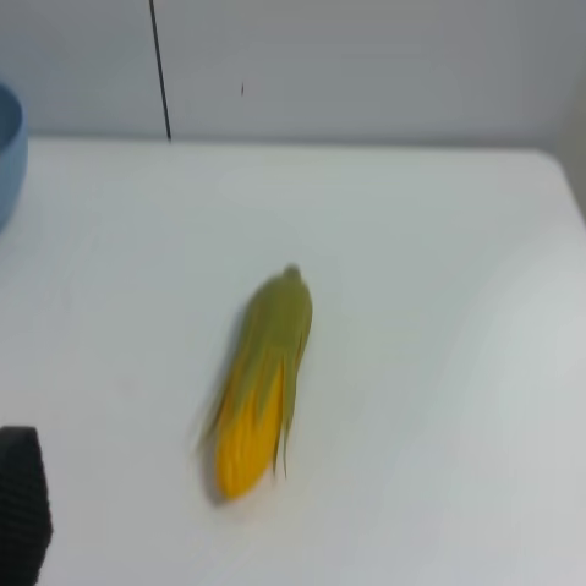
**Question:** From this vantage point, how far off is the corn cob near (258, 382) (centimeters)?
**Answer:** 48.4

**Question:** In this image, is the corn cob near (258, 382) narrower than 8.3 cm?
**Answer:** yes

